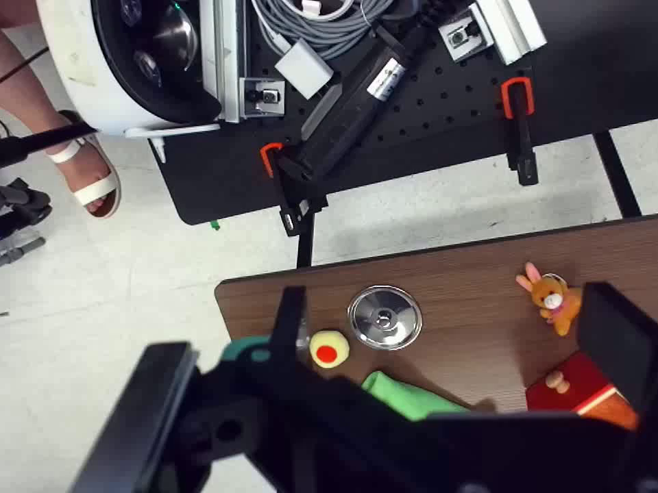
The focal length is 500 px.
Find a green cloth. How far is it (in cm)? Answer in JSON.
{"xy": [410, 398], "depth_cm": 66.9}
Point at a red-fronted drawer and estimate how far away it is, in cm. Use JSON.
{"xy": [577, 377], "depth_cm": 59.2}
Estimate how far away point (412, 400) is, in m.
0.669
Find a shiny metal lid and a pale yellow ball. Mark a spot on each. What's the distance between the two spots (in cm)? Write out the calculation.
Shiny metal lid: pixel (385, 318), depth ≈ 66.2 cm
Pale yellow ball: pixel (330, 346), depth ≈ 66.5 cm
Gap across the image ≈ 8.2 cm
Depth gap = 66.5 - 66.2 = 0.3 cm
Straight-line distance = √(gap across the image² + depth gap²) = √(8.2² + 0.3²) = 8.2 cm
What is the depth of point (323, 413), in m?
0.088
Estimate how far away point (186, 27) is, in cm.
52.8
